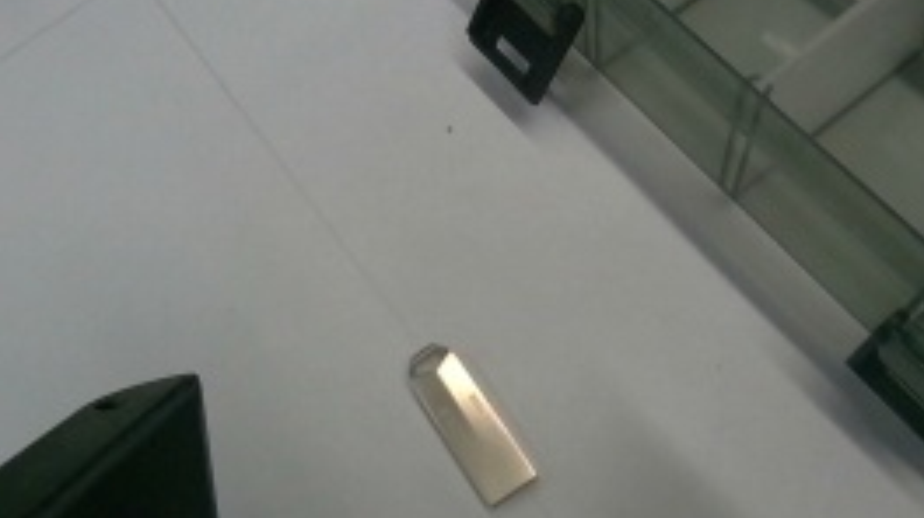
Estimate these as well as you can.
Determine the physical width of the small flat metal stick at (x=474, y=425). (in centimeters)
Around 1.3 centimeters, I'd say.
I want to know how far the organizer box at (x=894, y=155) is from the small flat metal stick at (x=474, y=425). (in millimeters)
Around 114 millimeters, point to point.
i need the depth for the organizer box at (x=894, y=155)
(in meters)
About 0.174 meters from the camera.
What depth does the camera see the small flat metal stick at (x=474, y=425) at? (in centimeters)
Its depth is about 16.9 centimeters.
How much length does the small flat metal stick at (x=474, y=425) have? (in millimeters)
Estimated 40 millimeters.
